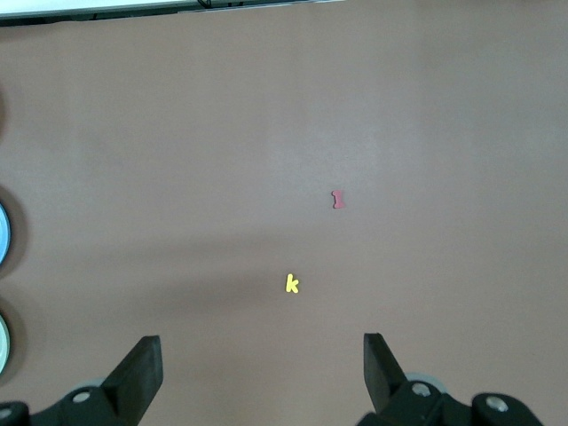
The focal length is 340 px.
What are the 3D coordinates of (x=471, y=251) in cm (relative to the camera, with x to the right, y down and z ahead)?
(34.3, 6.9, 63.0)

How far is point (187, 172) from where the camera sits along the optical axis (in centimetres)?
61.8

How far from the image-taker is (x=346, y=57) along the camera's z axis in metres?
0.606

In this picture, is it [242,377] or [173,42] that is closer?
[173,42]

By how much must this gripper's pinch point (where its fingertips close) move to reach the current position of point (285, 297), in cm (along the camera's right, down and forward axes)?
(1.0, 9.4, 47.0)

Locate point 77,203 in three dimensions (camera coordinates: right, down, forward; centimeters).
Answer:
(-37.9, -2.0, 62.0)

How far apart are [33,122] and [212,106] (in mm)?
324

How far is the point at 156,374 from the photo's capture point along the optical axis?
5.65 inches

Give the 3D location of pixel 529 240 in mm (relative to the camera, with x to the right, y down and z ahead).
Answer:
(451, 49, 630)

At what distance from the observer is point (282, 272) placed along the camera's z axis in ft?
2.070

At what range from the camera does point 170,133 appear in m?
0.613

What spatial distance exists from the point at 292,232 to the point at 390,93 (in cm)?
30.5

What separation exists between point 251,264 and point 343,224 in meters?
0.184

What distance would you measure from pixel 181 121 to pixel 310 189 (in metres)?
0.261

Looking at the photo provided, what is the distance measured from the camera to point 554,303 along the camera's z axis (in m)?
0.638

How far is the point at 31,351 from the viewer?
63.9 cm

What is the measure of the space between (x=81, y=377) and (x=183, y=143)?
48.2 cm

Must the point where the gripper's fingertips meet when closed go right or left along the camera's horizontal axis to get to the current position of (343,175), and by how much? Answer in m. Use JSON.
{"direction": "right", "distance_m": 0.114}

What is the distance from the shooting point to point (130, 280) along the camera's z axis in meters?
0.630

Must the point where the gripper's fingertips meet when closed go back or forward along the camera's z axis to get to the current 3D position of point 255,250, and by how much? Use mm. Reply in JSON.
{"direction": "forward", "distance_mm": 464}

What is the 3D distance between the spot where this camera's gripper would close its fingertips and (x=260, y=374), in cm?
53.9

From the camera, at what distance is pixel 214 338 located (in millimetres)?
638

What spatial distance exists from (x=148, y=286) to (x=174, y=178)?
0.669 feet
